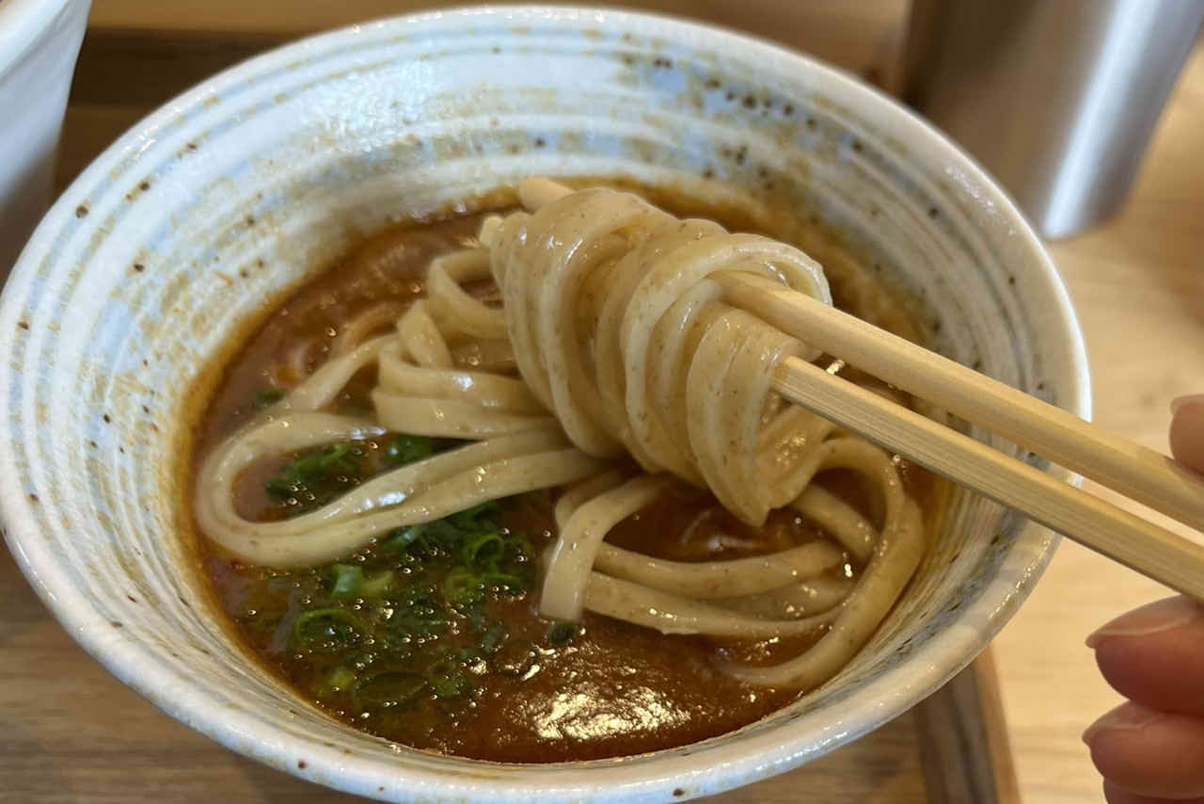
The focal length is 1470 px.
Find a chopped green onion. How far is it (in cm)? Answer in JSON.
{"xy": [326, 628], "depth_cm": 20.3}
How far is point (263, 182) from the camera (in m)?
0.24
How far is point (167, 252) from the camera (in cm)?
22.4
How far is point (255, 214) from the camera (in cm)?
24.1
